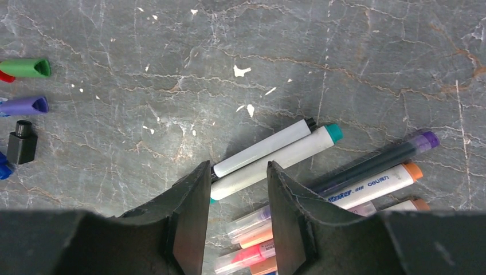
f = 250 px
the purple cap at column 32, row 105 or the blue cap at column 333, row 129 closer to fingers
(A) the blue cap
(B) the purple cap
A
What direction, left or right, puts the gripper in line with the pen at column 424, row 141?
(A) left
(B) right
B
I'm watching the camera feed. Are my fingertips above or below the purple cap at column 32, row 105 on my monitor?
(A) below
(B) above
A
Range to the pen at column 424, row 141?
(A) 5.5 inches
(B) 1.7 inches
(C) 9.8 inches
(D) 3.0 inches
A
